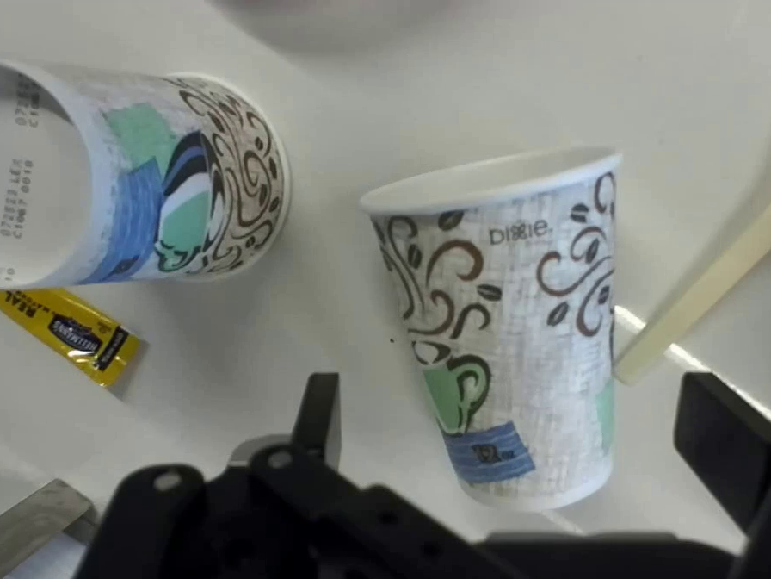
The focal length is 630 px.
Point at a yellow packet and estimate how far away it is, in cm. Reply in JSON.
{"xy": [55, 315], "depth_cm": 29.5}
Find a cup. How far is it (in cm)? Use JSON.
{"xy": [495, 229], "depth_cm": 18.1}
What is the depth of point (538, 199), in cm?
17.7
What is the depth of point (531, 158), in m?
0.250
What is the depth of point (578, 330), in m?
0.197
